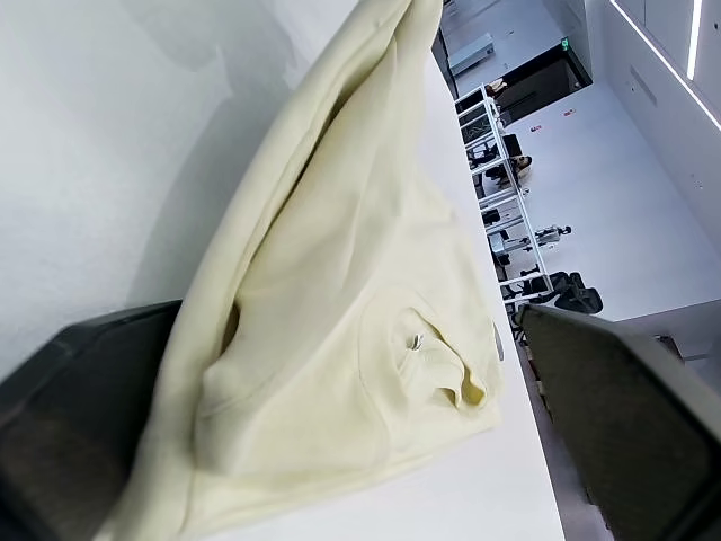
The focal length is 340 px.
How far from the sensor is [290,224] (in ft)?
0.300

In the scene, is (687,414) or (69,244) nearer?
(687,414)

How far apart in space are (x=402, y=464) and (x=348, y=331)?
7.7 centimetres

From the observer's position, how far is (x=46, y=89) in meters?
0.078

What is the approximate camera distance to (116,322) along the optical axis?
0.065 meters

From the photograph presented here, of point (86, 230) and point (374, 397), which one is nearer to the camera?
point (86, 230)

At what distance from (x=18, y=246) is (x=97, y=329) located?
1.13 inches

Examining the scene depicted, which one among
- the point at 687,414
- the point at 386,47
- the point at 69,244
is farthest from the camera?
the point at 386,47

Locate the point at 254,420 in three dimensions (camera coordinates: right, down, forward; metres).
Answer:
(-0.022, 0.027, 0.070)

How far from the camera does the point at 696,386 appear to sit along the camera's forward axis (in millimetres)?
55

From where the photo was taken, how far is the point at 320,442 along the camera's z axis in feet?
0.319

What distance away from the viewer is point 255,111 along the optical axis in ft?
0.451

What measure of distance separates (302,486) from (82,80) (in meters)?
0.122

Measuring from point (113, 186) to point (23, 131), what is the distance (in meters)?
0.019

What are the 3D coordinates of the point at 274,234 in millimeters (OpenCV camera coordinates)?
(-22, -14, 89)

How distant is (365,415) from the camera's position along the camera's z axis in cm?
11.6

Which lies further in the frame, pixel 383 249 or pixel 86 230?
pixel 383 249

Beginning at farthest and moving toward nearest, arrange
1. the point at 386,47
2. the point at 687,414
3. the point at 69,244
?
the point at 386,47 > the point at 69,244 > the point at 687,414

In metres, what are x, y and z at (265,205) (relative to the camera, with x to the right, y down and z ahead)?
(-0.023, -0.020, 0.082)

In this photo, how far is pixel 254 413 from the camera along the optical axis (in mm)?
69

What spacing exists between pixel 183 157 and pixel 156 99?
0.059ft

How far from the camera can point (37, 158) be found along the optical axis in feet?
0.242
